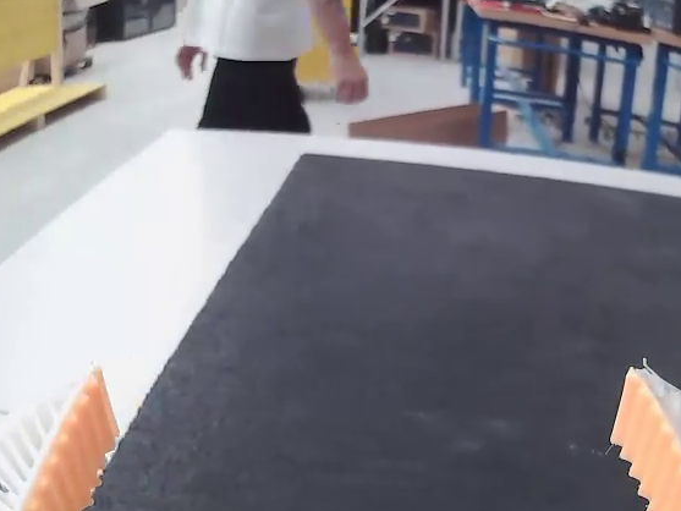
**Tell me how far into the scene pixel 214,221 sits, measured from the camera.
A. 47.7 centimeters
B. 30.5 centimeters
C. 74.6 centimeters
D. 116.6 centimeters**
C.

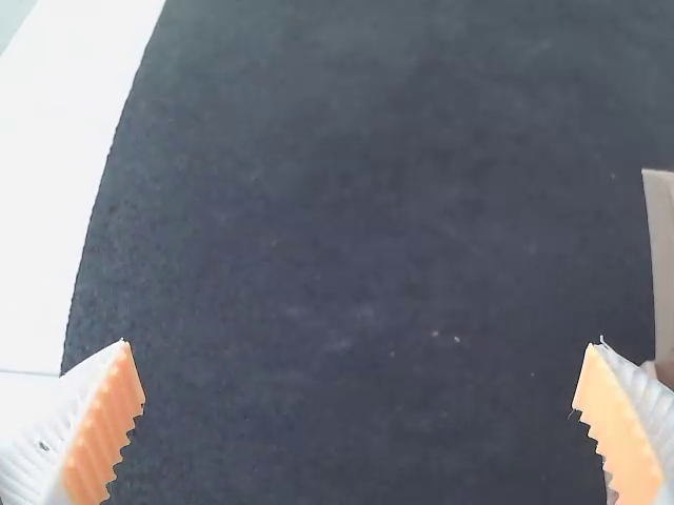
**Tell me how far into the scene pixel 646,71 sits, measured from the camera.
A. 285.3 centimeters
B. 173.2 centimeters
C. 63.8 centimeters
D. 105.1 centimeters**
C.

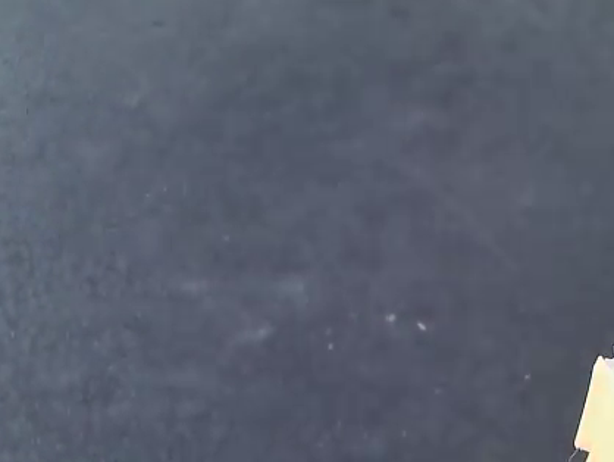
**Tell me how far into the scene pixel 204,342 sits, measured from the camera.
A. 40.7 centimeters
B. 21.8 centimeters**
A.

